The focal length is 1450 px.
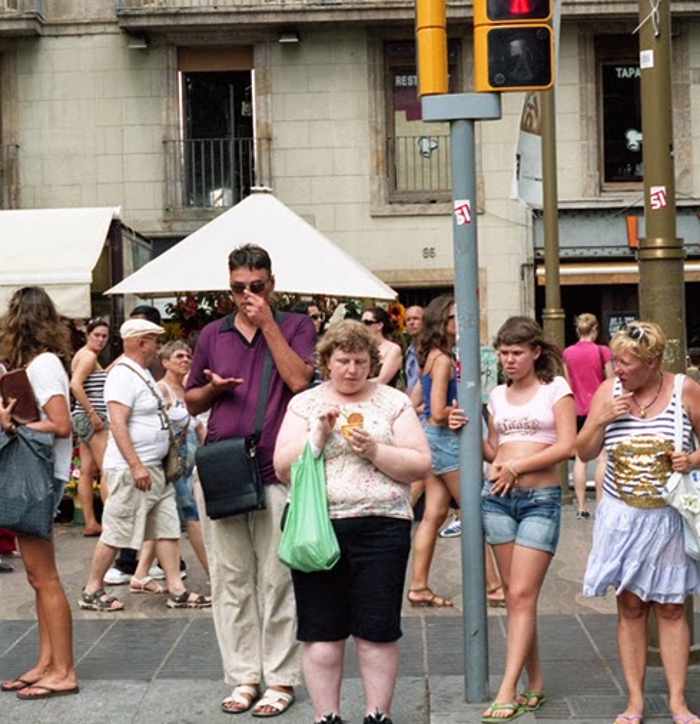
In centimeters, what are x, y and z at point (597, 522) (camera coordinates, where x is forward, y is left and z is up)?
(597, -102, -66)

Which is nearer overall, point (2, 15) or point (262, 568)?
point (262, 568)

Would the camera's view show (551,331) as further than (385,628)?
Yes

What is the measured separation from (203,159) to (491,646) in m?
15.0

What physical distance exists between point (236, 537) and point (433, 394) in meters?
2.34

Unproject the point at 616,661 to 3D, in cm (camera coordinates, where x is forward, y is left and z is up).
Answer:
(697, -129, -145)

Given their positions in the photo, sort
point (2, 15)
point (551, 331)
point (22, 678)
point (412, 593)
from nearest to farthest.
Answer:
point (22, 678)
point (412, 593)
point (551, 331)
point (2, 15)

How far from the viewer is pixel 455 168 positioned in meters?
6.21

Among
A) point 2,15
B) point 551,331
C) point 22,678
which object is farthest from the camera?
point 2,15

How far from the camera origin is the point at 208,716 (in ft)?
20.6

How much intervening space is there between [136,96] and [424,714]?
1630 centimetres

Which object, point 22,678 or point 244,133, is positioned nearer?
point 22,678

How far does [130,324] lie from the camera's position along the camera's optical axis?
8.74 meters

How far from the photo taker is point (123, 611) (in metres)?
8.50

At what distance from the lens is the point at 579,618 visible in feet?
26.2

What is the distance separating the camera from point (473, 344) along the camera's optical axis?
6200 mm

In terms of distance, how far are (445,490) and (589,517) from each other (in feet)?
13.3

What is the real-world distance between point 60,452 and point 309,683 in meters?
1.78

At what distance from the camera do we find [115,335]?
14080 mm

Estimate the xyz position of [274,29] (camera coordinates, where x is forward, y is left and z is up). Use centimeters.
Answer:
(2100, 109, 480)

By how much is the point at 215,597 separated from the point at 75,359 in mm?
6114

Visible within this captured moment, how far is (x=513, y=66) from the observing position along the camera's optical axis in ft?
19.9

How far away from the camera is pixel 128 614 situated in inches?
331
